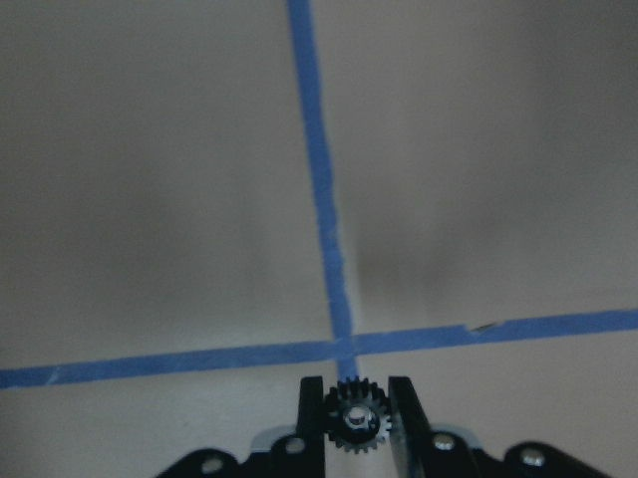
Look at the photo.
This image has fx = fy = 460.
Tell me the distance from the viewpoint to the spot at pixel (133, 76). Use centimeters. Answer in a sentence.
The z-distance from the camera to the spot at pixel (133, 76) is 19.8 centimeters.

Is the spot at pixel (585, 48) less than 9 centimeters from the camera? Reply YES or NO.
NO

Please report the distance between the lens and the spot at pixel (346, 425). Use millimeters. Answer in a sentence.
From the viewpoint of this photo, the spot at pixel (346, 425) is 145 millimeters away.

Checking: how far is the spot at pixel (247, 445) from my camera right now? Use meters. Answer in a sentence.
From the lens, the spot at pixel (247, 445) is about 0.221 meters away.

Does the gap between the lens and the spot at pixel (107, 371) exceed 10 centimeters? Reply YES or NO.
YES

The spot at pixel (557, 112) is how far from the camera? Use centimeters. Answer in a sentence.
Relative to the camera, the spot at pixel (557, 112) sits at a depth of 19.1 centimeters.

